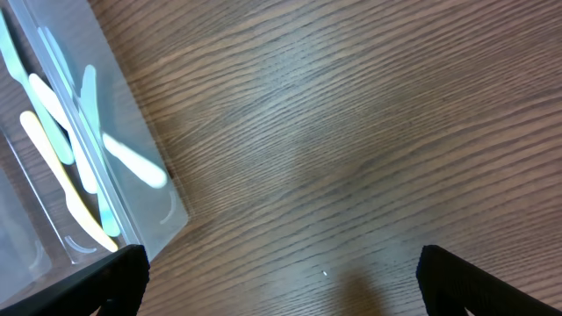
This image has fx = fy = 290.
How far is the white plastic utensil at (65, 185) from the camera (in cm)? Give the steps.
Actual span ≈ 16.6 cm
Endpoints: (22, 114), (104, 247)
Span in pixels = √((104 − 22)² + (247 − 114)²) = 156 px
Depth = focal length × actual span / span in pixels = 290 × 16.6 / 156 = 30.9 cm
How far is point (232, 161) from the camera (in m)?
0.281
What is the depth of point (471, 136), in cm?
24.5
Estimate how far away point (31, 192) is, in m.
0.323
